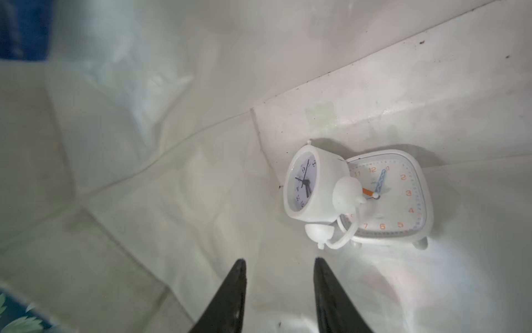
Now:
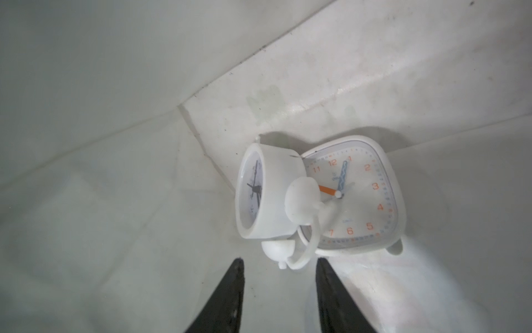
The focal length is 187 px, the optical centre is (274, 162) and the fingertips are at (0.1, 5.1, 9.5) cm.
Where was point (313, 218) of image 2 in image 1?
[355, 210]
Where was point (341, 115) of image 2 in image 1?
[384, 131]
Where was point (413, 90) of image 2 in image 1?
[450, 119]
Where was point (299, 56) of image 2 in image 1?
[355, 82]
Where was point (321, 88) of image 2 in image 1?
[369, 108]
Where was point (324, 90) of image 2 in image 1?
[371, 110]
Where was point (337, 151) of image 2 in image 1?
[377, 160]
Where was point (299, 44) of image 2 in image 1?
[357, 73]
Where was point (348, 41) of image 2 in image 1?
[398, 74]
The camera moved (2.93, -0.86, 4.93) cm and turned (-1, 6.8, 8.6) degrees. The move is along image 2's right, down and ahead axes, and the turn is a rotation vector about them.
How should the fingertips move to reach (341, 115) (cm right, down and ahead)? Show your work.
Match in image 1: (384, 131)
Lens distortion: small, but non-square pixels can throw off triangulation
Estimated depth ≈ 15.0 cm
Right of the camera ≈ 5.4 cm
Down from the camera ≈ -3.5 cm
Offset = (right, down, depth) - fingertips = (5.4, -3.5, 15.0) - (0.1, 5.1, 9.5) = (5.3, -8.6, 5.5) cm
Between the fingers? no
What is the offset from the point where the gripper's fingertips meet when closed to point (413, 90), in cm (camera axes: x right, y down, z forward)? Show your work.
Match in image 1: (450, 119)
Lens distortion: small, but non-square pixels can throw off triangulation
Estimated depth ≈ 12.3 cm
Right of the camera ≈ 9.2 cm
Down from the camera ≈ -4.4 cm
Offset = (right, down, depth) - fingertips = (9.2, -4.4, 12.3) - (0.1, 5.1, 9.5) = (9.1, -9.5, 2.8) cm
Between the fingers? no
